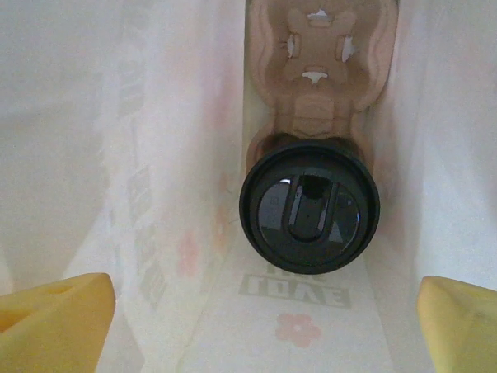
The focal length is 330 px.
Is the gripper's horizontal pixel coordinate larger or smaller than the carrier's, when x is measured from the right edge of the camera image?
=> larger
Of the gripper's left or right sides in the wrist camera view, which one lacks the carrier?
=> left
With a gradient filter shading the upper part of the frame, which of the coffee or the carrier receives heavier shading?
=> the carrier
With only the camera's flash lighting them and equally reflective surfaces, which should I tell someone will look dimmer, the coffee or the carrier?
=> the carrier
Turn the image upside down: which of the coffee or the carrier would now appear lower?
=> the carrier
